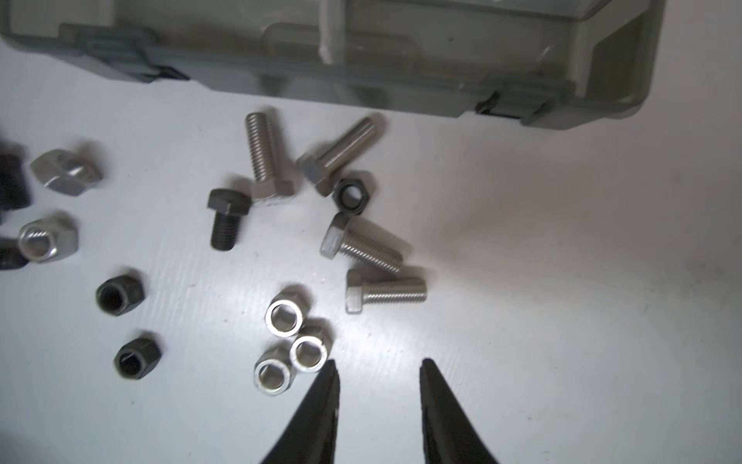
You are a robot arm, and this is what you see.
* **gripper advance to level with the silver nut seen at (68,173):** 0.091 meters
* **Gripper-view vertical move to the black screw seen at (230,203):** up
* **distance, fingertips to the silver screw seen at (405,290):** 0.068 meters
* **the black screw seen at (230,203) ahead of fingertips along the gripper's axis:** 0.078 meters
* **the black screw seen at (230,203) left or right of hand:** left
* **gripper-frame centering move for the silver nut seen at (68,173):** left: 0.187 meters; up: 0.047 meters
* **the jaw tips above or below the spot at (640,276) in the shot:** below
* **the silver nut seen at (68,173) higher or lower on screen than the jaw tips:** higher
